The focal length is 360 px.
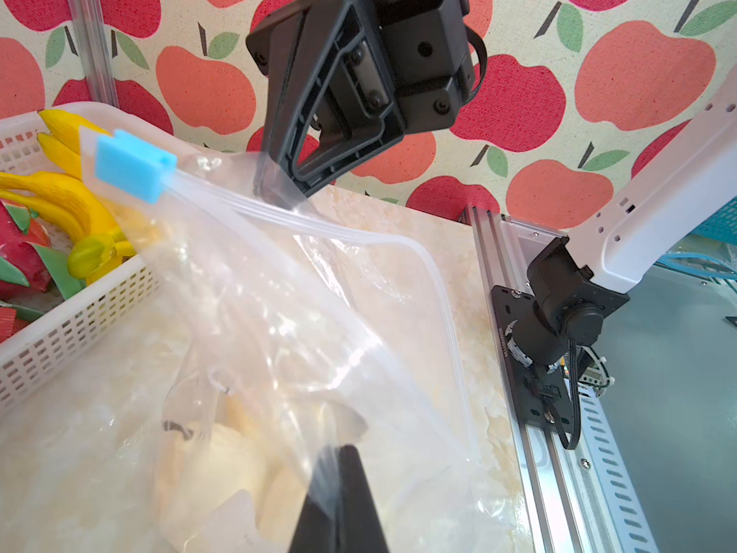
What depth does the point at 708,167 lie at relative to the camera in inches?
11.58

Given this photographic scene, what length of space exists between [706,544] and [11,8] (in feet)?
3.358

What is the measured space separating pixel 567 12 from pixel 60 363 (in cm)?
72.3

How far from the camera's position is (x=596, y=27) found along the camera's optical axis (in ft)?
1.703

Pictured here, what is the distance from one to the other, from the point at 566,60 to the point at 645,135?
189mm

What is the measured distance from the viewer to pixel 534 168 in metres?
0.668

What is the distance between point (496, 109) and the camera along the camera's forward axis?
0.602 meters

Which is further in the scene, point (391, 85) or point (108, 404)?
point (108, 404)

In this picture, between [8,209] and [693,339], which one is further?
[693,339]

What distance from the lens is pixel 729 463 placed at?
47.7 centimetres

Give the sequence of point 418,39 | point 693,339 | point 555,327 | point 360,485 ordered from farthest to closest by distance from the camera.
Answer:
point 693,339 > point 555,327 > point 418,39 > point 360,485

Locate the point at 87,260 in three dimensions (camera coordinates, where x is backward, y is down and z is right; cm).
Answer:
(-28.4, -1.3, -24.0)

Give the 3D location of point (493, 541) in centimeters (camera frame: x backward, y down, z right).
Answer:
(-33.8, 21.9, 10.8)

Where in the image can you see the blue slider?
(133, 165)

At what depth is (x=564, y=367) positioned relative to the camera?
484 mm

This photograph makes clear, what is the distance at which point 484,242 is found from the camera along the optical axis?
0.652m

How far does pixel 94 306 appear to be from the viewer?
11.46 inches

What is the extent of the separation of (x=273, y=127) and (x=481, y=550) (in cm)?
36.2
